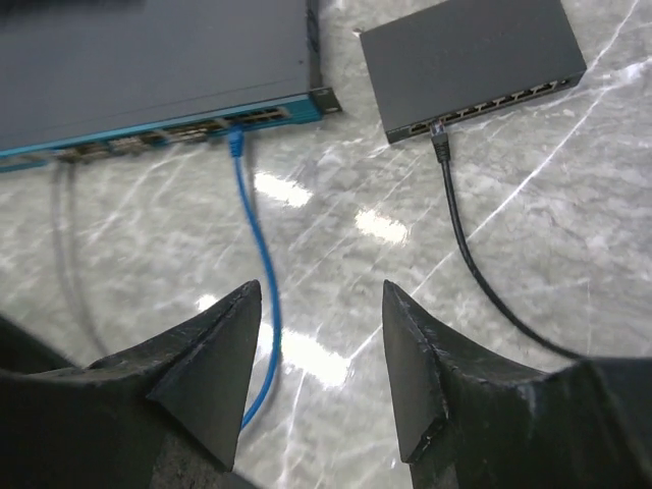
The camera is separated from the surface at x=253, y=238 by 37.9 centimetres.
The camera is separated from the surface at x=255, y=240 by 37.7 centimetres.
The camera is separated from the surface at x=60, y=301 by 43.0 centimetres.
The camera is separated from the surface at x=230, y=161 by 39.9 centimetres.
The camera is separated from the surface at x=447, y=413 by 6.2 centimetres.
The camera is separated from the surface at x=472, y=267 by 31.5 centimetres.
